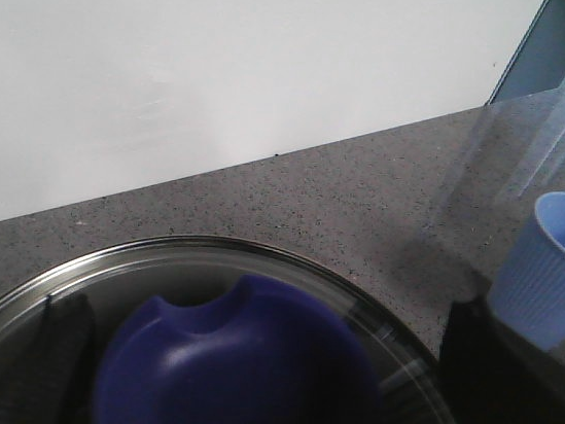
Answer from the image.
Prompt: What is the distance between the camera and the pale blue ribbed cup? Reply in plain English.
Response: The camera is 0.338 metres from the pale blue ribbed cup.

Prompt: how far is the pale blue ribbed cup off the gripper centerline, left or right? Reply in plain English.
Response: 0.183 metres to the right to line up with the pale blue ribbed cup.

